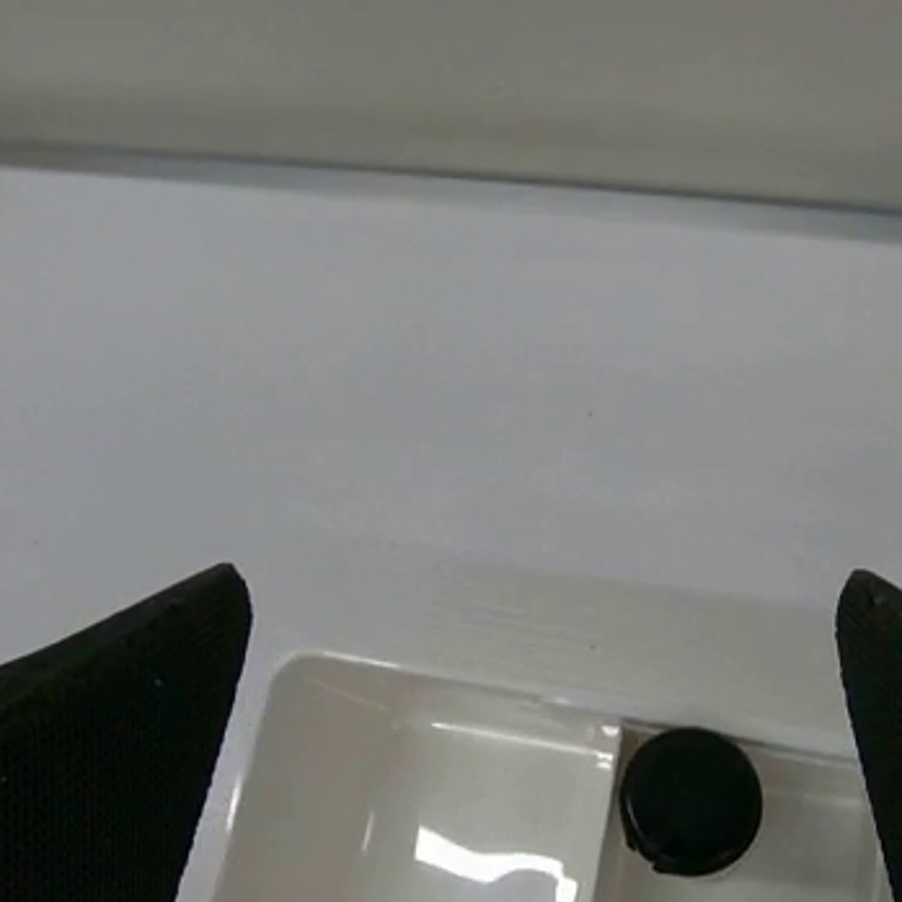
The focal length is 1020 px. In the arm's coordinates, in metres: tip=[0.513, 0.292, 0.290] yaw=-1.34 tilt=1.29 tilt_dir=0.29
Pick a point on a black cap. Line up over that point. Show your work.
Black cap: at (691, 792)
Going straight down, the gripper lands at: (670, 744)
Gap right in the picture ≈ 0.006 m
Gap up in the picture ≈ -0.014 m
Picture right, in the arm's axes = (cos(yaw), sin(yaw)) = (cos(-1.34), sin(-1.34)) = (0.229, -0.973)
Picture up, in the arm's axes = (-sin(yaw), cos(yaw)) = (0.973, 0.229)
Move = gap right × picture right + gap up × picture up = 0.006 × (0.229, -0.973) + (-0.014) × (0.973, 0.229) = (-0.012, -0.009) m
New position = tip + move = (0.513, 0.292) + (-0.012, -0.009) = (0.501, 0.283) m
Length of the move = √((-0.012)² + (-0.009)²) = 0.015 m
Lined up before the move (within 0.02 m)? 0.015 < 0.02, so yes
